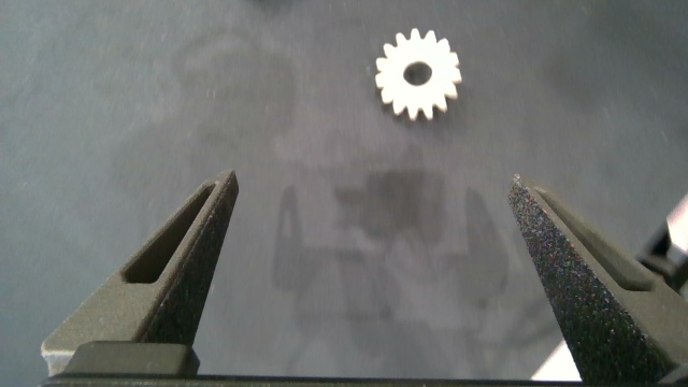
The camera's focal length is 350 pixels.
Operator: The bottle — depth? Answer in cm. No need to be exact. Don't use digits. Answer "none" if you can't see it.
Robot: none
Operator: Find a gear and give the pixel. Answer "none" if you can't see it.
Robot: column 418, row 74
